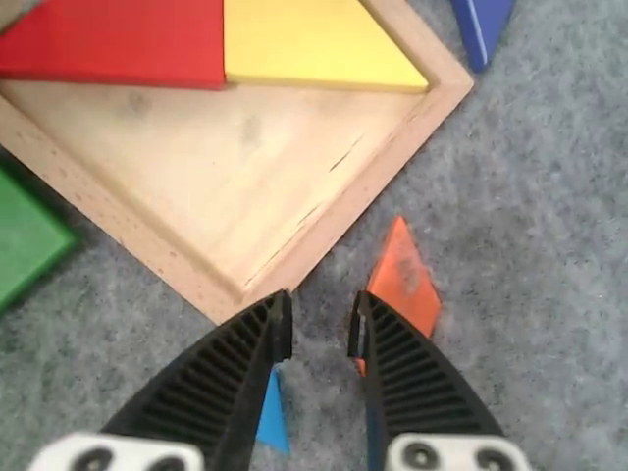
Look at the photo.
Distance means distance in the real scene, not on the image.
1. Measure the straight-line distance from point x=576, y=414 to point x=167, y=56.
It comes to 20.3 cm.
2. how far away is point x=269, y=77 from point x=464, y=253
Just about 9.5 cm.
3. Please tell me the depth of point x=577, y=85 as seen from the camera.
That's 17.8 cm.
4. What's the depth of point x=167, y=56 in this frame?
The depth is 13.5 cm.
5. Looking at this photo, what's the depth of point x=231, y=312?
That's 14.2 cm.
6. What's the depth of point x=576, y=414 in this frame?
It's roughly 18.1 cm from the lens.
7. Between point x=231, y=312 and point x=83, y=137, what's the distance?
I get 7.0 cm.
